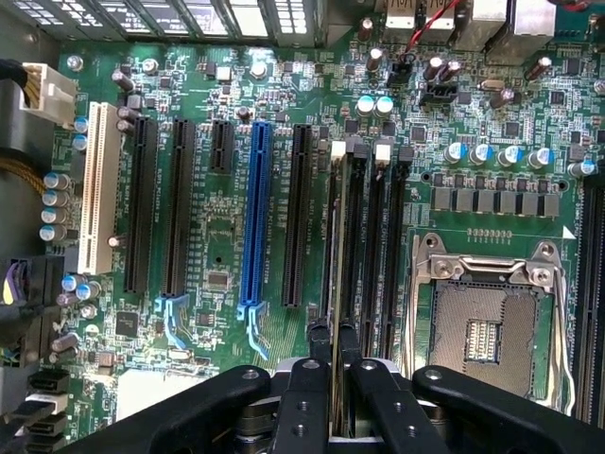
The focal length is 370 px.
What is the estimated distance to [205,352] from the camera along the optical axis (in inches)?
7.57

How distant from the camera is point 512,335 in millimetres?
180

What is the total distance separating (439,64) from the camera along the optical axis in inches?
6.84

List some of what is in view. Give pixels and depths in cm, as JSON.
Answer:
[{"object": "ram", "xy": [335, 255], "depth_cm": 18.6}, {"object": "motherboard", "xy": [217, 255], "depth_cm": 19.2}, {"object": "empty CPU socket", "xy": [486, 331], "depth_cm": 18.1}]

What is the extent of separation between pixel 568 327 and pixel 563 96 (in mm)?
113

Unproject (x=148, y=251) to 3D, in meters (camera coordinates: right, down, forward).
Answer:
(-0.080, 0.010, 0.193)

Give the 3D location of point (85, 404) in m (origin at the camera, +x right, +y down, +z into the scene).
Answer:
(-0.115, 0.092, 0.196)

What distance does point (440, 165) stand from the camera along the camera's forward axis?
0.185 m

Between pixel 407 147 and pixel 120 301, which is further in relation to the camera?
pixel 120 301

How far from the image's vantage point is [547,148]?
0.181 meters

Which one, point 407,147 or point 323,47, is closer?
point 407,147

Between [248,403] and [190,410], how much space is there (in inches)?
0.68

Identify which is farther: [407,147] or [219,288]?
[219,288]

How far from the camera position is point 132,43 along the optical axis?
19.5 cm

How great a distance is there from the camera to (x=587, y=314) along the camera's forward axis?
176 mm

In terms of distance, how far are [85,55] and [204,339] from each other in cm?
16.4

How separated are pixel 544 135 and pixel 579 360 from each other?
0.362 feet

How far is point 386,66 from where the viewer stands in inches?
7.35
